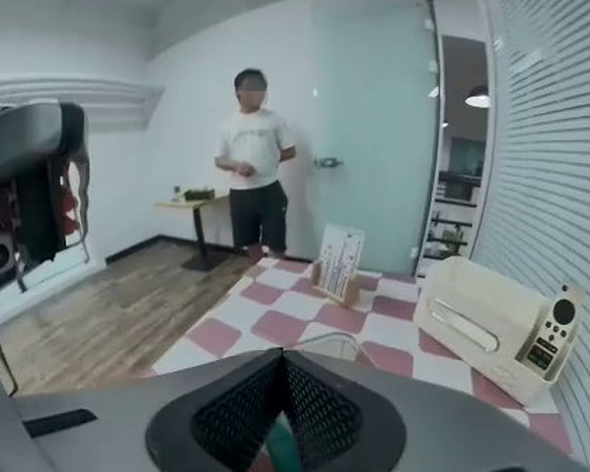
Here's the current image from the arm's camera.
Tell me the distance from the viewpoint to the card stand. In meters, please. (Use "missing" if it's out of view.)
0.42 m.

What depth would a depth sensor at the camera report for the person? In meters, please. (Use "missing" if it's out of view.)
1.31 m.

